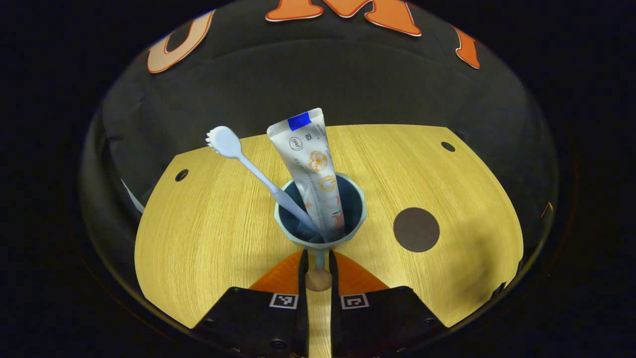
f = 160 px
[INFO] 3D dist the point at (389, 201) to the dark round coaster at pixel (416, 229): 69 mm.
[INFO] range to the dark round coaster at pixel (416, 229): 195 mm.
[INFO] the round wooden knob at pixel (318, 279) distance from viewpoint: 104 mm.
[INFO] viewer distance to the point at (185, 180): 298 mm.
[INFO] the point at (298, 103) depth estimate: 344 mm.
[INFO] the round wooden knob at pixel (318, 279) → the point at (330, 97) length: 402 mm.
